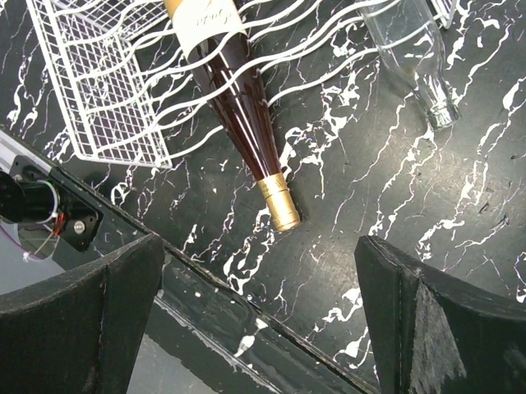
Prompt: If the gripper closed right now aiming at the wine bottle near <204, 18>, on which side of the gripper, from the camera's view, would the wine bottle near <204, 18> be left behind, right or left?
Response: left

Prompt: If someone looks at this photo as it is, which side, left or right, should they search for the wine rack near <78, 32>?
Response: left

